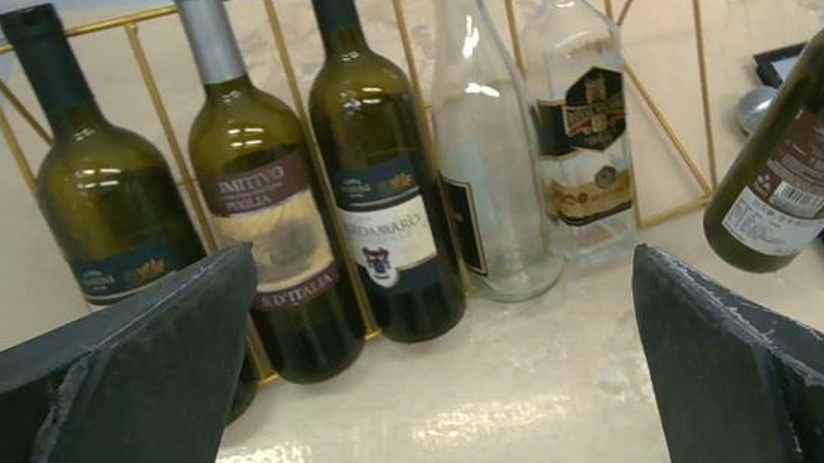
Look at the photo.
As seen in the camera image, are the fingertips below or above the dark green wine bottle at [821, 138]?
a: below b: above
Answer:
a
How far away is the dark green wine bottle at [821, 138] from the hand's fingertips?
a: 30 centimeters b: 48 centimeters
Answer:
a
